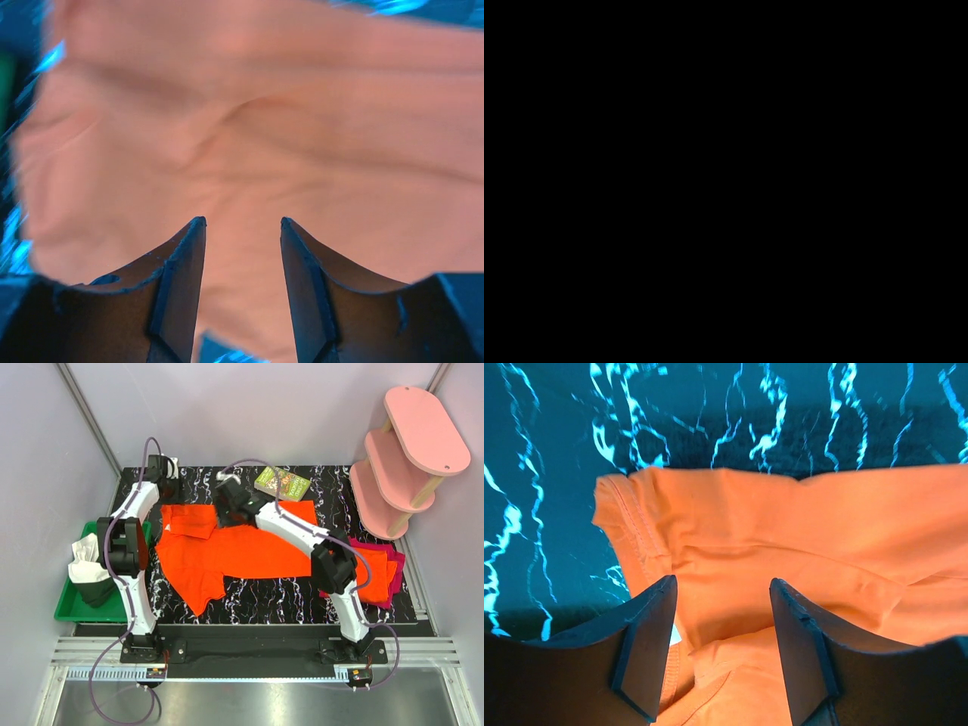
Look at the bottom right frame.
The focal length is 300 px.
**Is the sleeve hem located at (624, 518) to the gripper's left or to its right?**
left

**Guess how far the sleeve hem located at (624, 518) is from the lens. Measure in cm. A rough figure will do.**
around 19 cm

